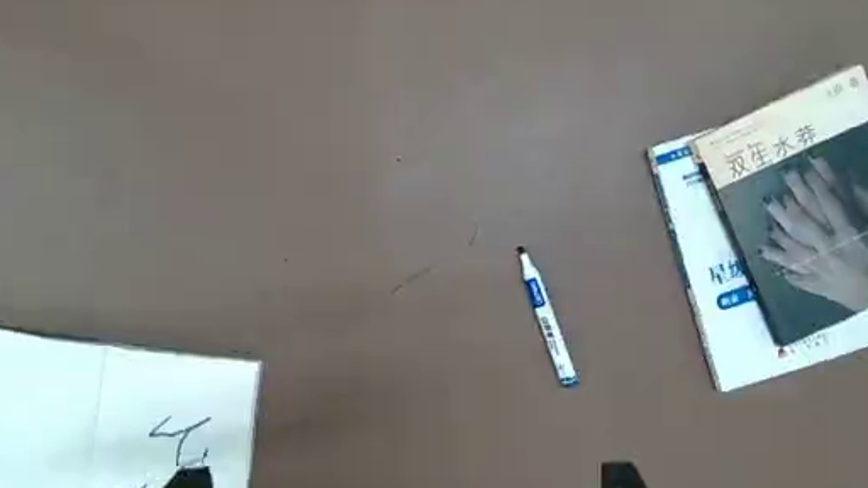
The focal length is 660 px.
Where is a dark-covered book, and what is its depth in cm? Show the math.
Position in the image: (817, 205)
Endpoints: (775, 101), (863, 309)
Size in the image = sqrt((863 - 775)**2 + (309 - 101)**2) = 226 px
Physical size ~ 20.8 cm
Distance from the camera = focal length * physical size / size in the image = 660 * 20.8 / 226 = 60.7 cm
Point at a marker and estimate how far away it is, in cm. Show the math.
Position in the image: (536, 287)
Endpoints: (520, 246), (570, 384)
Size in the image = sqrt((570 - 520)**2 + (384 - 246)**2) = 147 px
Physical size ~ 13.6 cm
Distance from the camera = focal length * physical size / size in the image = 660 * 13.6 / 147 = 61.1 cm
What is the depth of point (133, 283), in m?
0.599
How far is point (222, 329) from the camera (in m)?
0.603
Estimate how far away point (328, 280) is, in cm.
60.4
